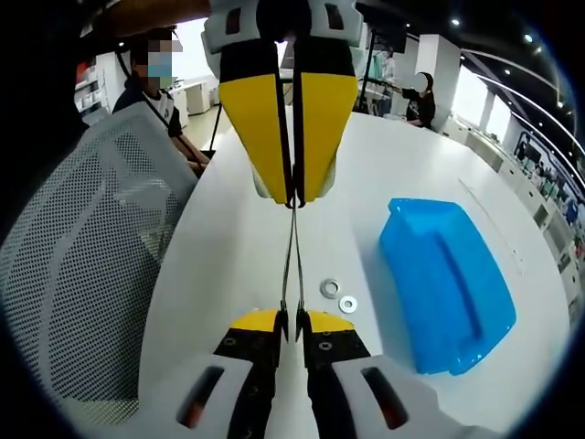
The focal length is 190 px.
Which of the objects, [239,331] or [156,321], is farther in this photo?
[156,321]

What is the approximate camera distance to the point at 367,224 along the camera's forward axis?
0.217 meters

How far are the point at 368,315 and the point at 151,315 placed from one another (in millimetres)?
192

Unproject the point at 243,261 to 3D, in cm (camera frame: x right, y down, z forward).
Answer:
(-4.7, 3.5, 17.5)

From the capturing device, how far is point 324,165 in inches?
2.51

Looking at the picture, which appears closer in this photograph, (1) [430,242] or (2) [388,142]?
(1) [430,242]

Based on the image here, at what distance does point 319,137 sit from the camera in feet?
0.197

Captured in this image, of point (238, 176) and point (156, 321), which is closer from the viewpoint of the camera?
point (156, 321)

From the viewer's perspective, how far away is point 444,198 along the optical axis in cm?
27.6

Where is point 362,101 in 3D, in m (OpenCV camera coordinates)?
(0.758, -1.340, 1.729)

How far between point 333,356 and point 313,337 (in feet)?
0.051

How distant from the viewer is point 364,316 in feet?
0.463

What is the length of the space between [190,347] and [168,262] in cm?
9.0

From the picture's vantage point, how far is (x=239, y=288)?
0.155 meters

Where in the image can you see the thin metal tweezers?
[300,274]

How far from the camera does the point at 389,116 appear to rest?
1.781 metres

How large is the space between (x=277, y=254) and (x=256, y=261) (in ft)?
0.069

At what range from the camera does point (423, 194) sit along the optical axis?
0.907 ft
